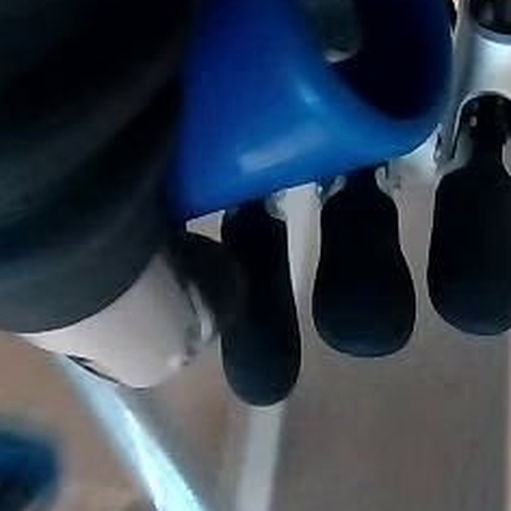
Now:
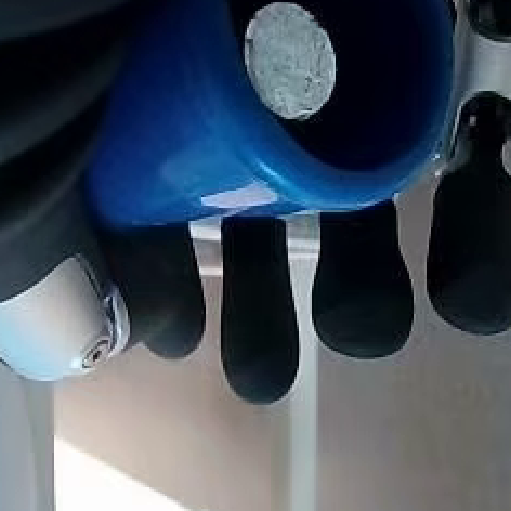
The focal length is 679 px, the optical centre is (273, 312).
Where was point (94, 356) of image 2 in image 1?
on the gripper
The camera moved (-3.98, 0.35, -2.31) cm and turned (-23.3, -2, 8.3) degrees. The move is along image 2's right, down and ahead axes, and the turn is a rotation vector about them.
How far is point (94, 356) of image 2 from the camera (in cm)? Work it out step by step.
In image 1: it moves with the camera, so can't triangulate
Depth ≈ 10.7 cm
